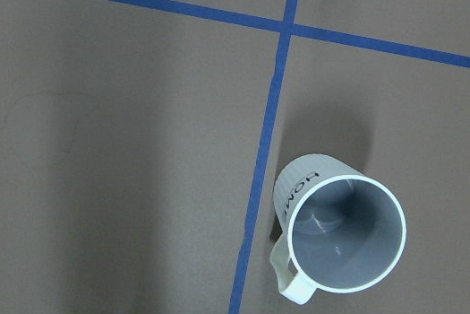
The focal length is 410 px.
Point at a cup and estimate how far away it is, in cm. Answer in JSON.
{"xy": [338, 238], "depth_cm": 35.7}
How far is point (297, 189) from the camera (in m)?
0.299
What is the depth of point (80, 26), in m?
0.354
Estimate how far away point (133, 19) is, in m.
0.356
